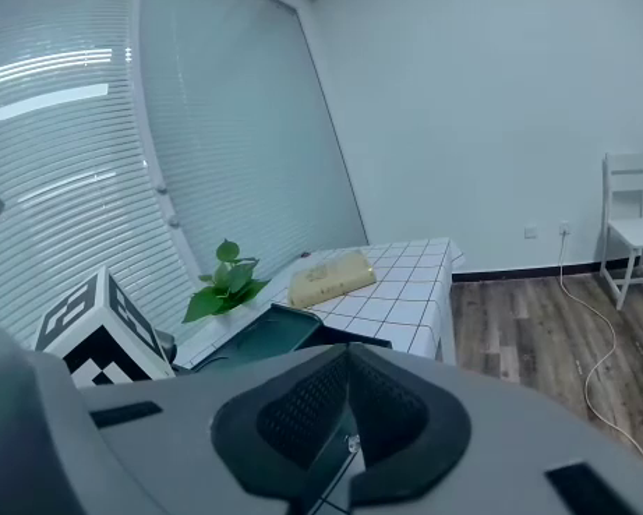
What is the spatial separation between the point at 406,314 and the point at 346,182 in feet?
3.877

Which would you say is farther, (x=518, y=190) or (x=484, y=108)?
(x=518, y=190)

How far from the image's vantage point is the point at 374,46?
3.206 feet

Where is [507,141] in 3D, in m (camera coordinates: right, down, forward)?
(1.161, -0.726, 0.915)

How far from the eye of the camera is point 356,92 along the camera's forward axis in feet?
3.813

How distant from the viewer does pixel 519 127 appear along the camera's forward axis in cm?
83.6

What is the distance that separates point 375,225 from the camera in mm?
1516

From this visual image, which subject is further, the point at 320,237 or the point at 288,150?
the point at 320,237

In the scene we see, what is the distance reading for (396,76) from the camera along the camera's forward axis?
1.017m

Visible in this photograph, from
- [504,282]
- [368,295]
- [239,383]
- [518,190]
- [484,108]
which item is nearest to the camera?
[239,383]

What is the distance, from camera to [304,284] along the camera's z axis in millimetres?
567

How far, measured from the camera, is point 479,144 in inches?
39.56

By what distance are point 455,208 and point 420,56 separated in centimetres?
105.1

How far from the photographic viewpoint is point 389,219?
4.776 ft

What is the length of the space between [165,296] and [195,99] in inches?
27.57

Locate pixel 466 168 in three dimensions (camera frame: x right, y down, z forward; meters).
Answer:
(0.934, -0.576, 1.103)

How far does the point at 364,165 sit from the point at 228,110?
36.98 inches

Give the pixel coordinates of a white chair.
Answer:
(636, 228)
